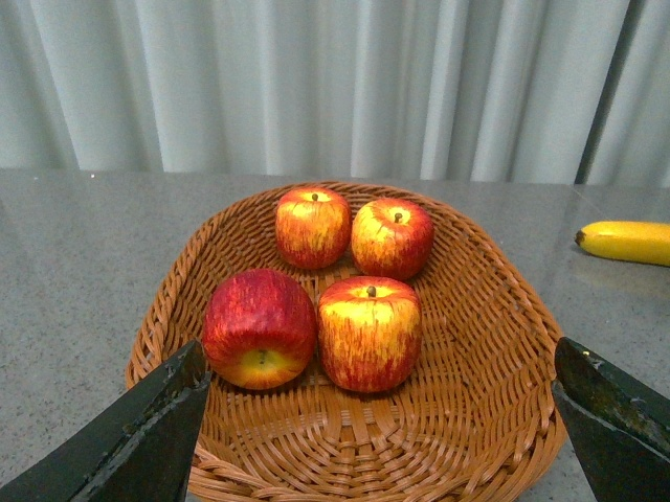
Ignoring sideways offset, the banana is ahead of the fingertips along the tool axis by 30.2 cm.
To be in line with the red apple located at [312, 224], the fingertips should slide 2.7 cm left.
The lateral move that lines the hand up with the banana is 29.8 cm right.
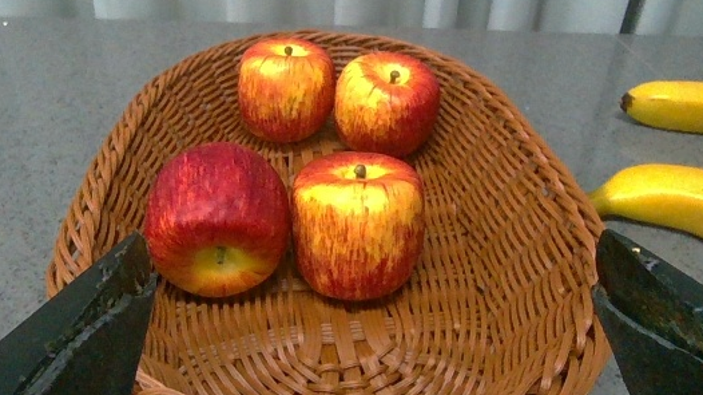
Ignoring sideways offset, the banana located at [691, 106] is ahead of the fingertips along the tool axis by 30.2 cm.
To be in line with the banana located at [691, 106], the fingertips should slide 29.8 cm right.
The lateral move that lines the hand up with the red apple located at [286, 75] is 2.7 cm left.
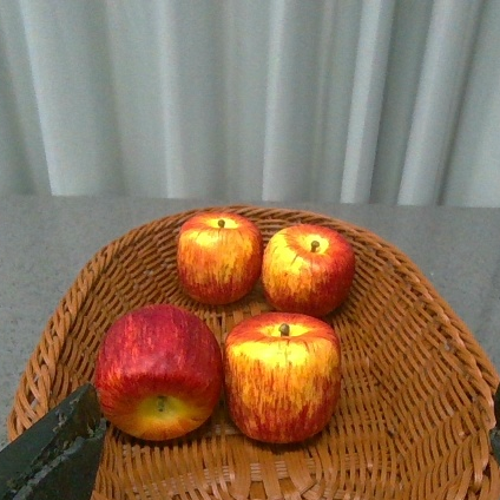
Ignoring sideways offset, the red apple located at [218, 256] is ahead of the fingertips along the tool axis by 24.4 cm.
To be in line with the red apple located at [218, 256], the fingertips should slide 2.9 cm left.
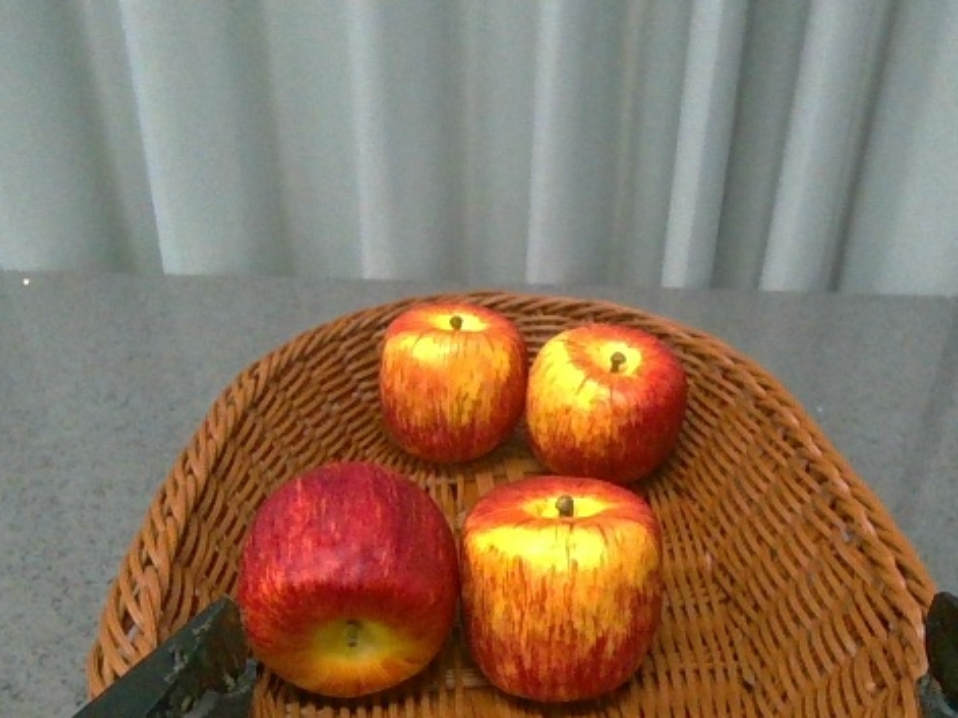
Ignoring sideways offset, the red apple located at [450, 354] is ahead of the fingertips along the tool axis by 25.1 cm.
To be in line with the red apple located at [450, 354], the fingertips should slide 2.9 cm left.
